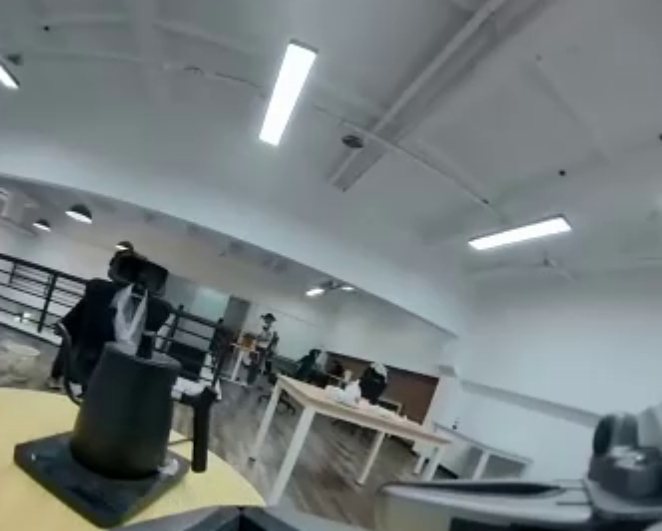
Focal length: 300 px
### Is the spot at pixel (222, 272) nearer to the camera than the spot at pixel (134, 382), or the other way round?
spot at pixel (134, 382)

### Could you check if the kettle at pixel (128, 412) is closer to the camera than 0.5 m? Reply YES or NO.
YES

### Is the spot at pixel (328, 320) less than 4 m from the camera? Reply YES or NO.
NO

